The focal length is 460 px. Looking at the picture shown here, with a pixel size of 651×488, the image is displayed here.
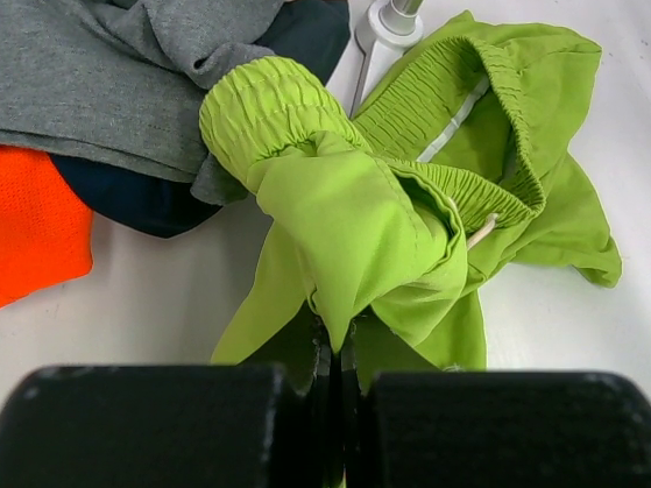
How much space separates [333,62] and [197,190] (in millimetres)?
122

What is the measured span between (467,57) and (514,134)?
72 millimetres

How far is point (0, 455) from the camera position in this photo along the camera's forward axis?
0.101 feet

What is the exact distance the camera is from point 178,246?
324mm

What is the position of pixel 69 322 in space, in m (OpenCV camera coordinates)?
(-0.165, 0.050, 0.294)

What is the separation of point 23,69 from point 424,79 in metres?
0.268

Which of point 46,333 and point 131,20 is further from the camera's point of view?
point 46,333

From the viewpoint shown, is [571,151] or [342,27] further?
[571,151]

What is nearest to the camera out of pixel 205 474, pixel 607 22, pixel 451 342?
pixel 205 474

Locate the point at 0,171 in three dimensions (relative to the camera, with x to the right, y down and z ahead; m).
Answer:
(-0.139, -0.031, 0.195)

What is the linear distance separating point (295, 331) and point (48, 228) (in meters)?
0.170

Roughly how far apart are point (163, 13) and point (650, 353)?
44.2 centimetres

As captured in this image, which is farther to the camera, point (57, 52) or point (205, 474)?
point (57, 52)

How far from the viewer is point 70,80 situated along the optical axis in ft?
0.641

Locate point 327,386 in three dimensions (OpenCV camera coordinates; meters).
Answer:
(0.000, 0.023, 0.073)

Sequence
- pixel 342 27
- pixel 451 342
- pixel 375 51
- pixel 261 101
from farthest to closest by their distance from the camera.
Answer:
pixel 375 51 > pixel 451 342 > pixel 342 27 > pixel 261 101

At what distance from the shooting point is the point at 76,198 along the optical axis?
0.694ft

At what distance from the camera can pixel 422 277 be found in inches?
4.67

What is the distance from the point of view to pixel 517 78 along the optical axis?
341 millimetres

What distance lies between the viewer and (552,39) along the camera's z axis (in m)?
0.363

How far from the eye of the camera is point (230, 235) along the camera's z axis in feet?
1.091

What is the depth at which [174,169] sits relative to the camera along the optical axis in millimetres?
210

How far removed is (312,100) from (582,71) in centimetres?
31.9
